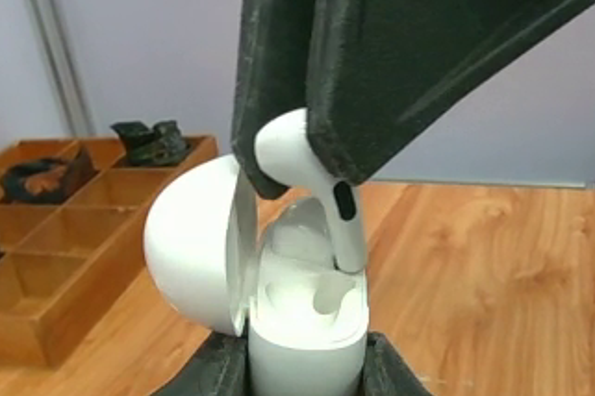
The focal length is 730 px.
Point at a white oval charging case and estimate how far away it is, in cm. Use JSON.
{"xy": [278, 289], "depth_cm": 12.1}
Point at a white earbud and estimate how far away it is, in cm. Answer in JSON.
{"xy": [286, 156], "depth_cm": 11.3}
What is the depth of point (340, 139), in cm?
10.6
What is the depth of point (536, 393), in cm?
45.5
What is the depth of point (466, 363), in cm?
48.9
